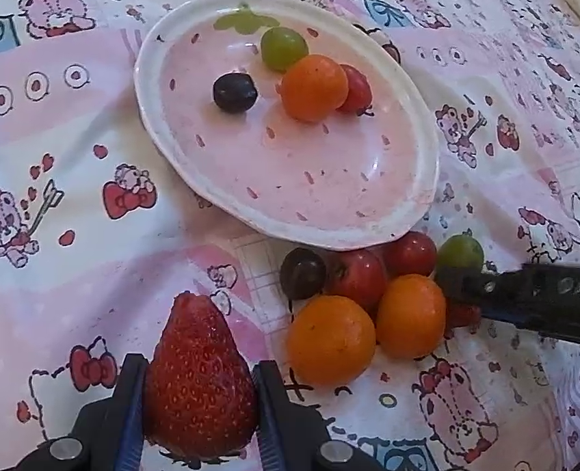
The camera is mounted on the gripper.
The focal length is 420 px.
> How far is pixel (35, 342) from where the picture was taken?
14.3 cm
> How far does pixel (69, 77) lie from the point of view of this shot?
19.9 cm
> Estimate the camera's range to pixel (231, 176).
22.8 cm
